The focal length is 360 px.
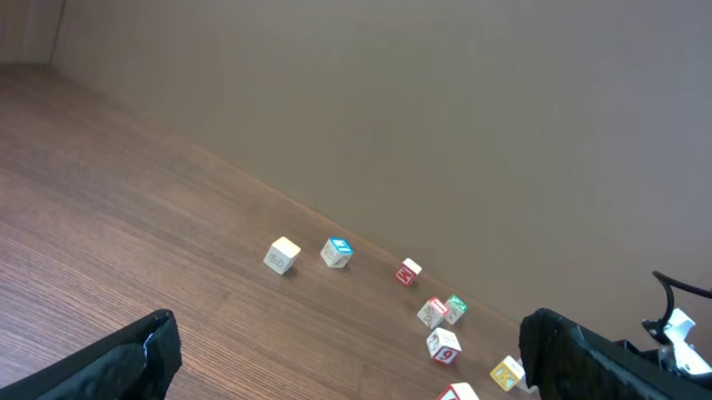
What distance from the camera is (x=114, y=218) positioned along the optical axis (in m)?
0.39

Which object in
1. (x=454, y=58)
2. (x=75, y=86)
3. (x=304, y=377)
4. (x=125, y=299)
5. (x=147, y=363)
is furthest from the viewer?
(x=75, y=86)

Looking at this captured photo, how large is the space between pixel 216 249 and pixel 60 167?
0.20 m

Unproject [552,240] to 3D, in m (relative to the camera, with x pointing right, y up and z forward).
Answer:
(0.339, -0.069, 0.627)

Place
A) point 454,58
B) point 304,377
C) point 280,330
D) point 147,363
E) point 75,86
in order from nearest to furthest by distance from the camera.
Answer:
point 147,363, point 304,377, point 280,330, point 454,58, point 75,86

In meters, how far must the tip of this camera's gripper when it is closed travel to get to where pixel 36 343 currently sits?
0.28

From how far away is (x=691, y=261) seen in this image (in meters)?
0.62

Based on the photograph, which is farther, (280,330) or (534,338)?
(280,330)

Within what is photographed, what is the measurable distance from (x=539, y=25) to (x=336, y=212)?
0.43 metres

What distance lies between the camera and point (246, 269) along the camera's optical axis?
0.42 meters

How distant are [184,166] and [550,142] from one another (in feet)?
1.87

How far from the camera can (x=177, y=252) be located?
39.0 cm

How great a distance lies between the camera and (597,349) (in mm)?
70

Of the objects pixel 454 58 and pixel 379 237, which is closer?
pixel 454 58

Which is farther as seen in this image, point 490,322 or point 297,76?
point 490,322

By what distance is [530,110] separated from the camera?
0.56 metres

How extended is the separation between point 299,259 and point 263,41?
0.34 metres

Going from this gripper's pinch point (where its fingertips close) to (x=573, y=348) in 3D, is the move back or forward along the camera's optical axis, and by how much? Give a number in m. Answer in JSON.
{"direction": "back", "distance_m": 0.018}

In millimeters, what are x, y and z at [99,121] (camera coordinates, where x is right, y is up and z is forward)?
(-384, 119, 532)

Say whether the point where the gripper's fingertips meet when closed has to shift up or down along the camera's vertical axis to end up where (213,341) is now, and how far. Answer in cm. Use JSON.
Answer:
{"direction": "down", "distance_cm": 9.3}

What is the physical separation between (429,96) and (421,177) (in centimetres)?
13.2

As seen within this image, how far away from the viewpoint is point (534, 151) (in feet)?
1.89

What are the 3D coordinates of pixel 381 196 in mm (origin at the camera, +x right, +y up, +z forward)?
(40, 9, 629)

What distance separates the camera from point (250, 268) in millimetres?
430

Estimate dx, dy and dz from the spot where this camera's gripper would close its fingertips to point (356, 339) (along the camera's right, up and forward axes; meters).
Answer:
(-0.001, -0.129, 0.328)

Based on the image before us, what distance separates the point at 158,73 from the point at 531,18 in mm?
585

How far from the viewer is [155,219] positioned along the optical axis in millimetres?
416
